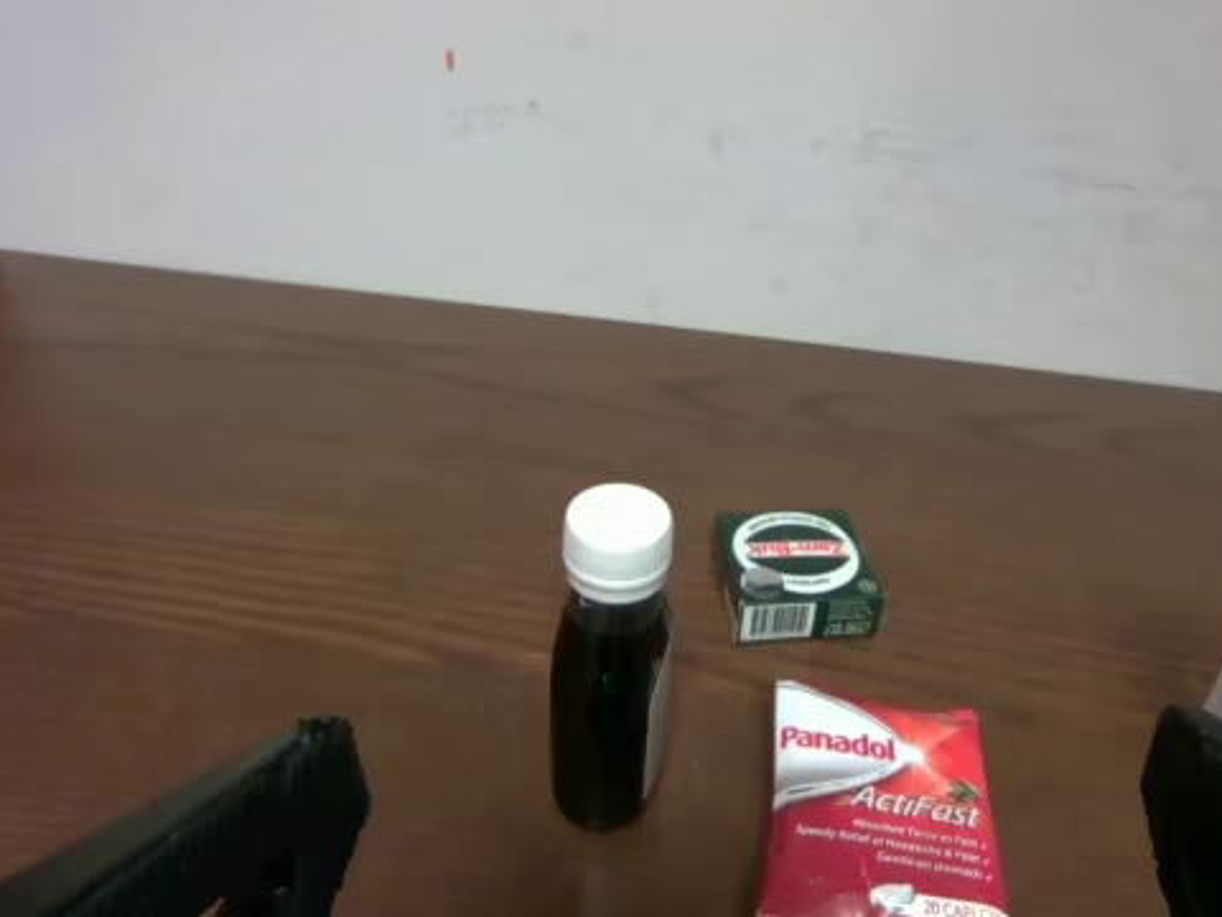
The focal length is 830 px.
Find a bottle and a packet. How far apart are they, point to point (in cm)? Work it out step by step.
Bottle: pixel (612, 648), depth ≈ 22.9 cm
Packet: pixel (884, 852), depth ≈ 23.3 cm
Gap across the image ≈ 9.7 cm
Depth gap = 23.3 - 22.9 = 0.4 cm
Straight-line distance = sqrt(gap across the image^2 + depth gap^2) = sqrt(9.7^2 + 0.4^2) = 9.7 cm
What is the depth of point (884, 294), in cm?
58.8
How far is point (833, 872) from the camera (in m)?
0.227
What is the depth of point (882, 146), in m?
0.534
